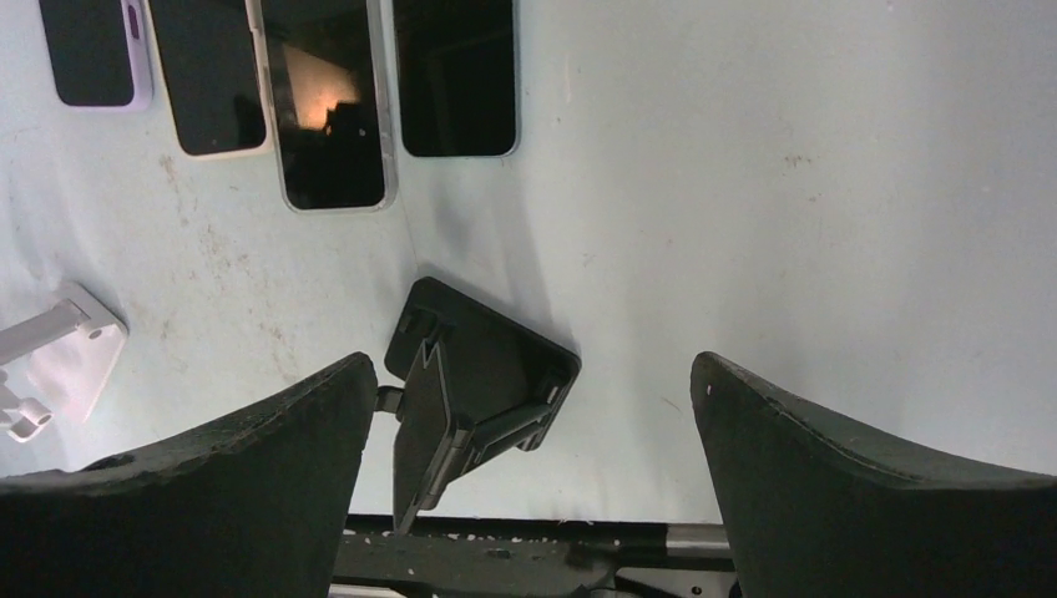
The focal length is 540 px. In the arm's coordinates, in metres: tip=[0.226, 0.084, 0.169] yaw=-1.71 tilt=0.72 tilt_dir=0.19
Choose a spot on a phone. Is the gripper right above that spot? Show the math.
Phone: at (203, 34)
Where the gripper would land: (614, 271)
Offset right in the picture: about -0.248 m
Offset up in the picture: about 0.142 m
Picture right, in the arm's axes = (cos(yaw), sin(yaw)) = (cos(-1.71), sin(-1.71)) = (-0.139, -0.990)
Picture up, in the arm's axes = (-sin(yaw), cos(yaw)) = (0.990, -0.139)
Move = offset right * picture right + offset up * picture up = -0.248 * (-0.139, -0.990) + 0.142 * (0.990, -0.139) = (0.175, 0.226) m
Goal = tip + move = (0.226, 0.084) + (0.175, 0.226) = (0.401, 0.310) m
Distance to move = sqrt(0.175^2 + 0.226^2) = 0.286 m
Lined up (within 0.02 m)? 0.286 >= 0.02, so no
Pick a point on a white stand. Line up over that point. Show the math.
White stand: at (71, 339)
Where the gripper would land: (614, 271)
Offset right in the picture: about -0.411 m
Offset up in the picture: about -0.062 m
Picture right, in the arm's axes = (cos(yaw), sin(yaw)) = (cos(-1.71), sin(-1.71)) = (-0.139, -0.990)
Picture up, in the arm's axes = (-sin(yaw), cos(yaw)) = (0.990, -0.139)
Move = offset right * picture right + offset up * picture up = -0.411 * (-0.139, -0.990) + (-0.062) * (0.990, -0.139) = (-0.004, 0.416) m
Goal = tip + move = (0.226, 0.084) + (-0.004, 0.416) = (0.222, 0.500) m
Distance to move = sqrt((-0.004)^2 + 0.416^2) = 0.416 m
Already lined up (within 0.02 m)? 0.416 >= 0.02, so no
